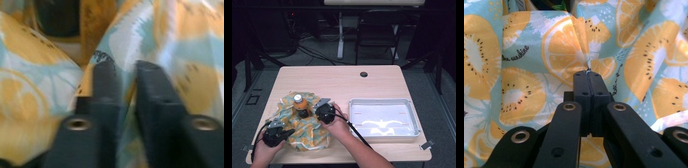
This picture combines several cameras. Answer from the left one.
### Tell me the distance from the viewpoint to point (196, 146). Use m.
0.063

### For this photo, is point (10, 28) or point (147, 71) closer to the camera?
point (147, 71)

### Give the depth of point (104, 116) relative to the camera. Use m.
0.079

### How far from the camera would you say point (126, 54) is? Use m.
0.108

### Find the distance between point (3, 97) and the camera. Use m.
0.115

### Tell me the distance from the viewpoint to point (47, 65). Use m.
0.129

